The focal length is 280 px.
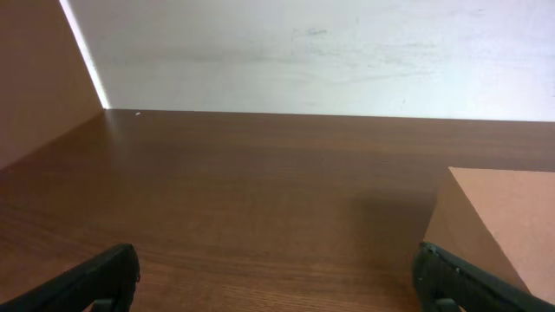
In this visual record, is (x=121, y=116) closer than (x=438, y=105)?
No

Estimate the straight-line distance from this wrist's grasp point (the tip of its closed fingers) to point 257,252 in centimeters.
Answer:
22.7

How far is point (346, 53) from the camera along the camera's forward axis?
1.801 feet

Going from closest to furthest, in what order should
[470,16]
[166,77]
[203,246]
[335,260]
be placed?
[335,260], [203,246], [470,16], [166,77]

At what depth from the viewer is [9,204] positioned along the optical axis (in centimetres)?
40.1

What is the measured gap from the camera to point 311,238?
1.060ft

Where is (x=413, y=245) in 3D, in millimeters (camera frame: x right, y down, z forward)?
(147, 98, 307)

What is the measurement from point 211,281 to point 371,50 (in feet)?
1.591

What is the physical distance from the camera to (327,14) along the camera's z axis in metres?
0.519

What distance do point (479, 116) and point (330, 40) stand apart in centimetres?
34.0

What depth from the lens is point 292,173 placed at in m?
0.434

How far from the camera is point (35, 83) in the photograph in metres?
0.537

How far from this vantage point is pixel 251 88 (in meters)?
0.624

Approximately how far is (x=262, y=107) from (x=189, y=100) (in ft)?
0.582

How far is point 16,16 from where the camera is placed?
0.501m

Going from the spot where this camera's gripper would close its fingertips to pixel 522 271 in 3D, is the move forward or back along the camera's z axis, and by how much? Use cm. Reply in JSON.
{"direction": "forward", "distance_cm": 6.9}

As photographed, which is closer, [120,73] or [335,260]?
[335,260]

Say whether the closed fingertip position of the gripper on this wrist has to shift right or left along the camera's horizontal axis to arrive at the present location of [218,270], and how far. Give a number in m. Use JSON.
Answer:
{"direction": "left", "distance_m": 0.062}

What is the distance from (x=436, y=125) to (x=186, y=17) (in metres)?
0.545

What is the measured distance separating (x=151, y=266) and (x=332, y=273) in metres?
0.191

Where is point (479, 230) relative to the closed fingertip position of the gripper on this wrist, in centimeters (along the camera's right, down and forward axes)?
(14.7, 2.0, 10.7)

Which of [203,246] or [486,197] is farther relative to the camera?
[203,246]

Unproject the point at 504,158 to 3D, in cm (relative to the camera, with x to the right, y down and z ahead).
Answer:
(36.0, 0.3, 44.5)

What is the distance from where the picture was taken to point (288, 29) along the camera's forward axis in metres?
0.544

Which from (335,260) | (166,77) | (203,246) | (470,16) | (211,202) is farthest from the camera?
(166,77)

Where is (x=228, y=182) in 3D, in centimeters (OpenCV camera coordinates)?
(-7.6, 3.9, 42.3)

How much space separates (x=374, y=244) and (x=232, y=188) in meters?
0.206
